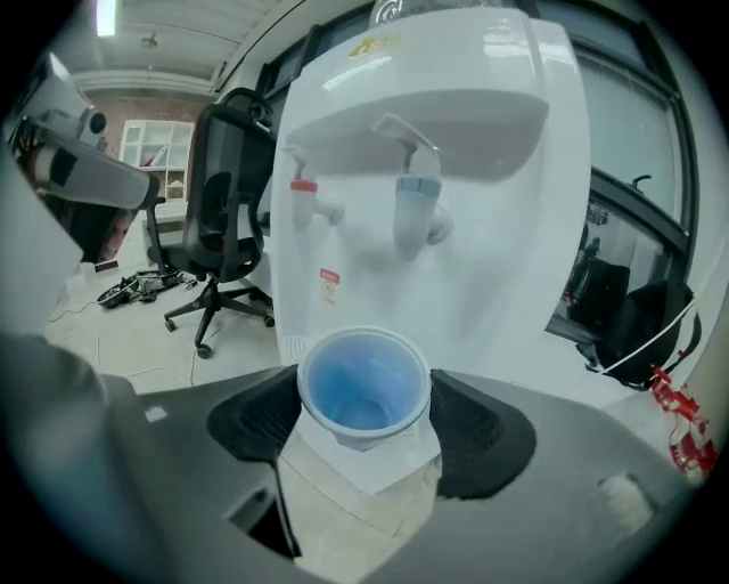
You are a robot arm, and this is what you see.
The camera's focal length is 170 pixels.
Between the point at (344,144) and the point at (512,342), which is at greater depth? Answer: The point at (344,144)
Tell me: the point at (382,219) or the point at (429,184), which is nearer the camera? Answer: The point at (429,184)
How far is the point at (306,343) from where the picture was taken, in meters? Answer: About 0.270 m
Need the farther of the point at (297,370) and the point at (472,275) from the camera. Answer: The point at (472,275)
